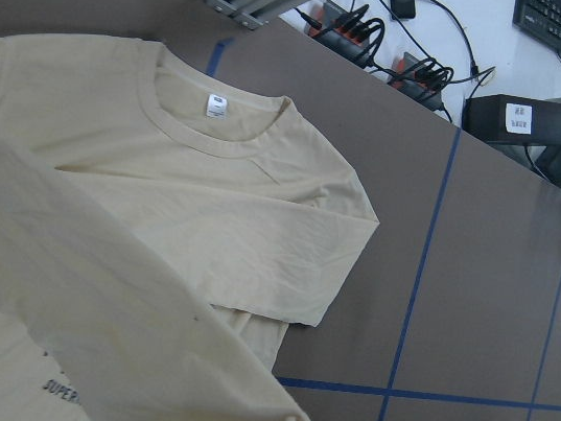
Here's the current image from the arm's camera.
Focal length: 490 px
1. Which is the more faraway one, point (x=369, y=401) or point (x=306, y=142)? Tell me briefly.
Comparing how far point (x=369, y=401) and point (x=306, y=142) are from the camera, the farther is point (x=369, y=401).
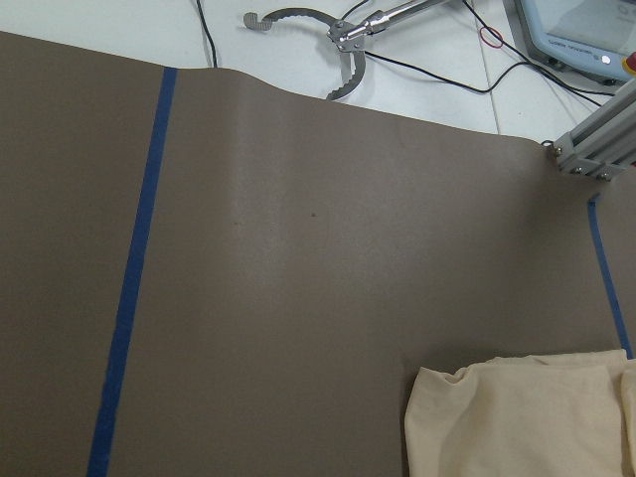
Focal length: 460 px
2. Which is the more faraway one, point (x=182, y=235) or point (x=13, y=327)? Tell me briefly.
Comparing how far point (x=182, y=235) and point (x=13, y=327) are from the camera, the farther is point (x=182, y=235).
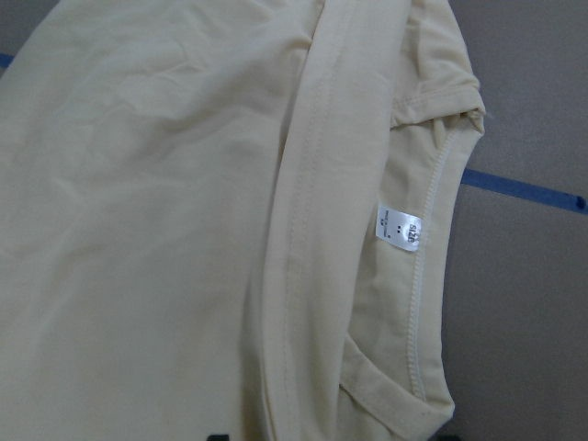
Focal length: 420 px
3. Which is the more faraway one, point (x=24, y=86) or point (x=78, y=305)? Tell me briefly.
Comparing how far point (x=24, y=86) and point (x=78, y=305) are from the camera, the farther is point (x=24, y=86).
